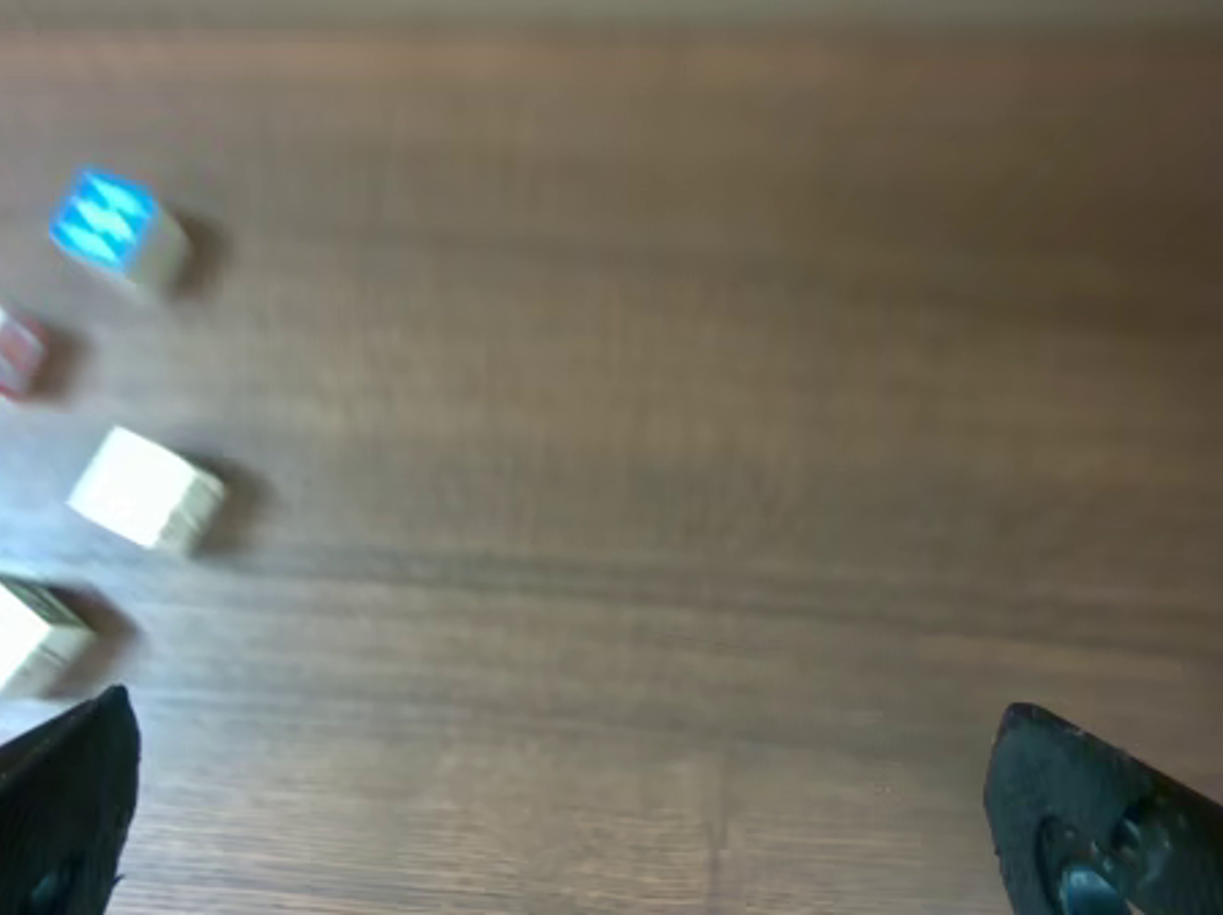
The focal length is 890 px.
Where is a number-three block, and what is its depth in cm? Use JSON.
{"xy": [115, 230], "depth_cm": 32.1}
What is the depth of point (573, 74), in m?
0.374
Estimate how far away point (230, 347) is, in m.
0.340
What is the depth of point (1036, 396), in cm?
32.6
